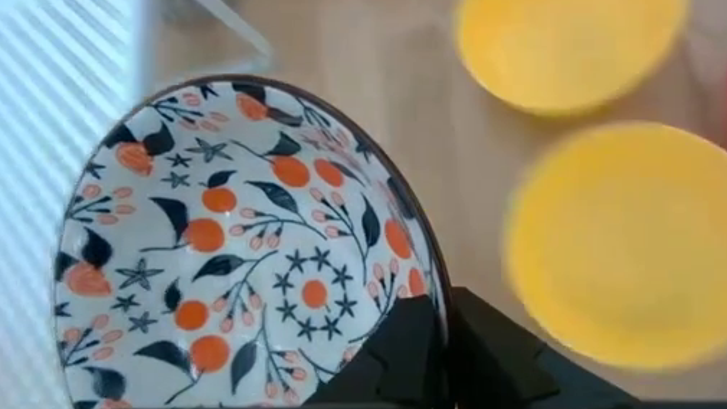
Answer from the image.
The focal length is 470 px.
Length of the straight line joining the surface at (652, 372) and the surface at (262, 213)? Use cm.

My estimate is 23.4 cm.

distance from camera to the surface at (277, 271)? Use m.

It's 0.158 m away.

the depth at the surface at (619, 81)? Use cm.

It's roughly 27.9 cm from the lens.

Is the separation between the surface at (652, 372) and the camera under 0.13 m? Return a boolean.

false

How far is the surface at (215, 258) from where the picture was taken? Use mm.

The surface at (215, 258) sits about 160 mm away.

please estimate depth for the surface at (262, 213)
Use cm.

I'd estimate 15.4 cm.

